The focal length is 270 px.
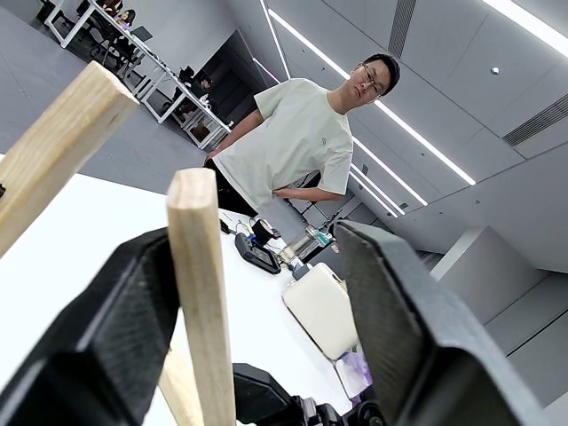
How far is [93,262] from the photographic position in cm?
35.6

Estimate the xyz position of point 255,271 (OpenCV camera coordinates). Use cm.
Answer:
(-7.9, 13.8, 79.6)

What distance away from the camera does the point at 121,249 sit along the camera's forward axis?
7.0 centimetres

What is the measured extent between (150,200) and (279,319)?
41.9 centimetres

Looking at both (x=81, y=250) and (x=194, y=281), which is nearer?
(x=194, y=281)

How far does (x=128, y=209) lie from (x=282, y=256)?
2.100 feet

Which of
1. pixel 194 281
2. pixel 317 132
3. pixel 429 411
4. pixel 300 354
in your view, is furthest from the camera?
pixel 317 132

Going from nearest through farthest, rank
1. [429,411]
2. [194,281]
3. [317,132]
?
[429,411], [194,281], [317,132]

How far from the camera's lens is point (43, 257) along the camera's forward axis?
30.4cm

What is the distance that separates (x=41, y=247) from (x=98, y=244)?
0.08 m

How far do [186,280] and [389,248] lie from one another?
0.05 meters

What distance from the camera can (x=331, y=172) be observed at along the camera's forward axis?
1.28 metres

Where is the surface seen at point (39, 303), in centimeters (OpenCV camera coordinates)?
(-24.0, 7.8, 26.4)

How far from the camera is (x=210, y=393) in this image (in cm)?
10.5

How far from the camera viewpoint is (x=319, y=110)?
1238mm

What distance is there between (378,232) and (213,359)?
6.9 centimetres

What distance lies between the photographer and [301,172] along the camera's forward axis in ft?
4.30

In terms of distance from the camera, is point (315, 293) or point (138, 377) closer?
point (138, 377)

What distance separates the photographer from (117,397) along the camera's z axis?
5.6 centimetres

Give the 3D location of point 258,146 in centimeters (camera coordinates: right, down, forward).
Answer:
(-10.8, -36.6, 125.9)

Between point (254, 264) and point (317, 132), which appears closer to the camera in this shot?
point (254, 264)

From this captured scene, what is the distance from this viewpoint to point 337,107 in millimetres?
1247

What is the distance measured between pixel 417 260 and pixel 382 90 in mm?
1375
